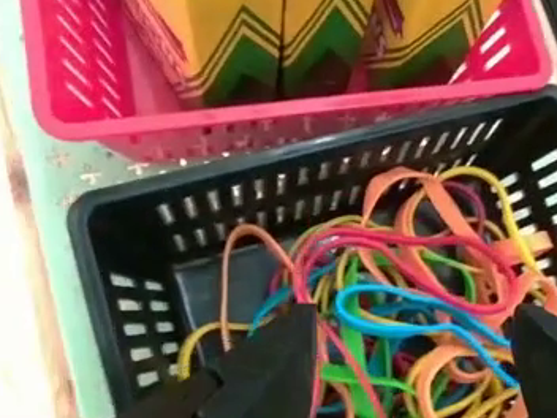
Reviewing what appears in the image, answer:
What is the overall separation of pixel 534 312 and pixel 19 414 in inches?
11.76

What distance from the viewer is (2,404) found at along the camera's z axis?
304 millimetres

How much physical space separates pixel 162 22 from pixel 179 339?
9.7cm

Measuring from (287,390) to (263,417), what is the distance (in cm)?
1.1

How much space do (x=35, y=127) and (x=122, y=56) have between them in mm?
40

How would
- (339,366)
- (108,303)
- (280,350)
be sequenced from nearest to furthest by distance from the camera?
1. (280,350)
2. (108,303)
3. (339,366)

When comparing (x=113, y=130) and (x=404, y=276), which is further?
(x=404, y=276)

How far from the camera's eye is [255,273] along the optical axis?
186mm

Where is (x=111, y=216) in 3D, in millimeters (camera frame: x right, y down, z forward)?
(-43, 2, 146)

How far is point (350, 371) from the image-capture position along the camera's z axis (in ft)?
0.509

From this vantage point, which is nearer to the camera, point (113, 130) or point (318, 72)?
point (113, 130)

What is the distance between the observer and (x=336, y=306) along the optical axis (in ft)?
0.530

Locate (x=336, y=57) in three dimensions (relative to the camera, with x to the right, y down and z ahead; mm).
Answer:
(20, -50, 173)

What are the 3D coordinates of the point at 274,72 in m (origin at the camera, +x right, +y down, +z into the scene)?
(0.000, -0.044, 0.169)

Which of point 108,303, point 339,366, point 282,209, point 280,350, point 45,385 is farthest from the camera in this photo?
point 45,385

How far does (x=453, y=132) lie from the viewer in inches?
6.39

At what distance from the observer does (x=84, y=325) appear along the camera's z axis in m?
0.186

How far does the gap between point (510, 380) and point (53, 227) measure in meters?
0.164

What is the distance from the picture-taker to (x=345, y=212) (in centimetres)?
19.4

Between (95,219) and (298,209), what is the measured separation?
66 mm

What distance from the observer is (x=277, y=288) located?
0.178 metres

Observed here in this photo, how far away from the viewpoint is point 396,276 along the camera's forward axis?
172mm

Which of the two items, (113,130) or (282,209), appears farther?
(282,209)
